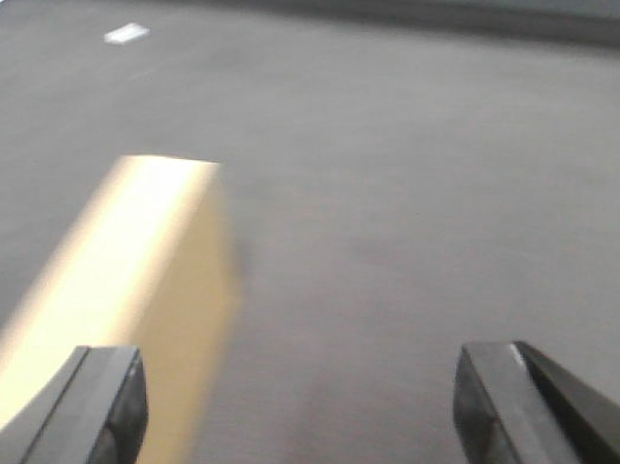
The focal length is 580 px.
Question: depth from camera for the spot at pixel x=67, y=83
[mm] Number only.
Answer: 778

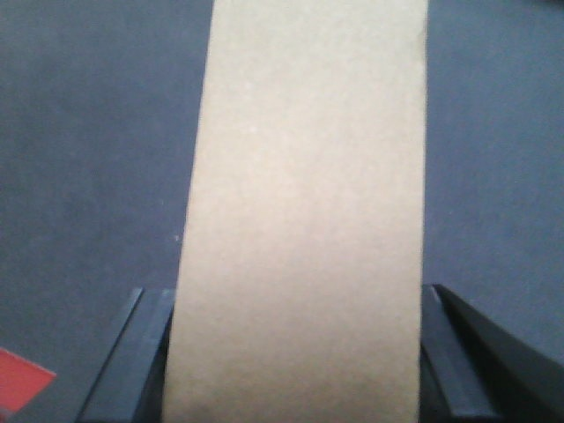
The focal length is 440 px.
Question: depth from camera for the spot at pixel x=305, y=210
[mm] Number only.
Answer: 85

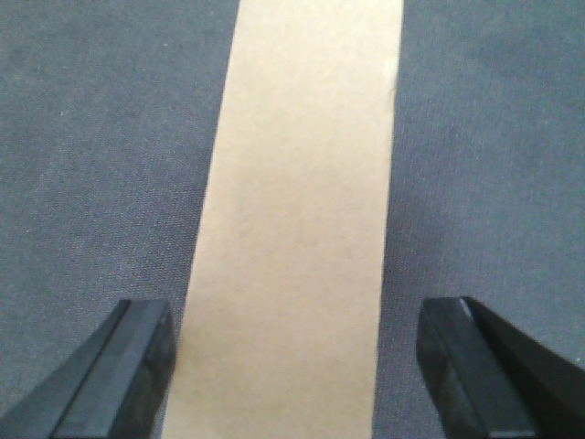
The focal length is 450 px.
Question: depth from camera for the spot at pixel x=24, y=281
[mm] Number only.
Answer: 284

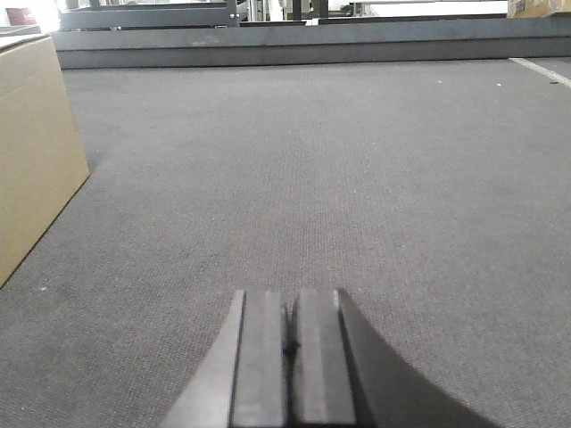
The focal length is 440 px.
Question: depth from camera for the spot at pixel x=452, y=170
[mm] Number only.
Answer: 497

